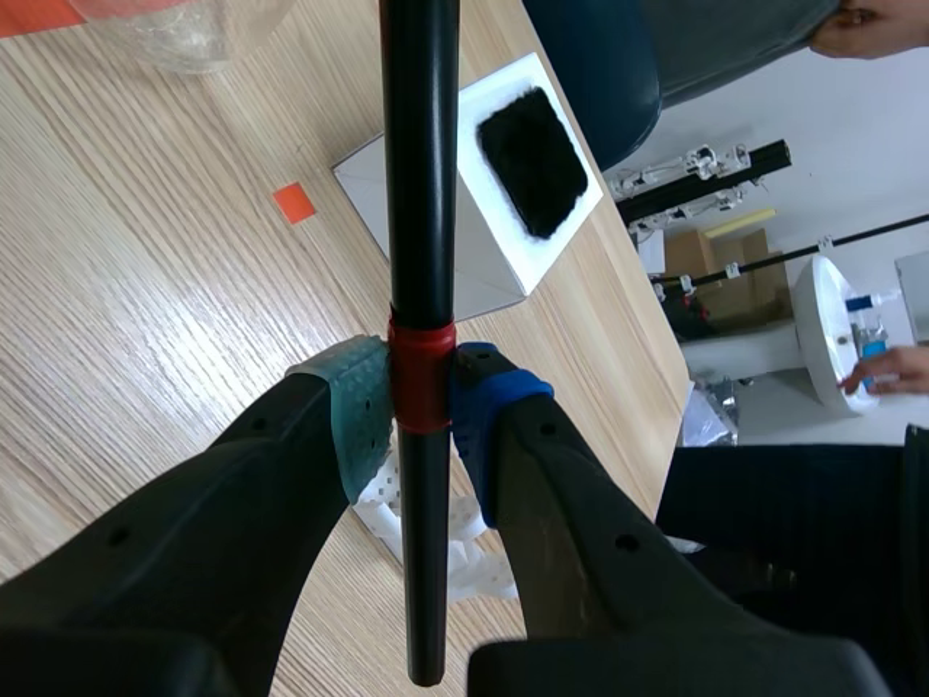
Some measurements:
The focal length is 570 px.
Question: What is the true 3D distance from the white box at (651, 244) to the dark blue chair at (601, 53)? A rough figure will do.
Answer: The vector from the white box at (651, 244) to the dark blue chair at (601, 53) has a length of 1842 mm.

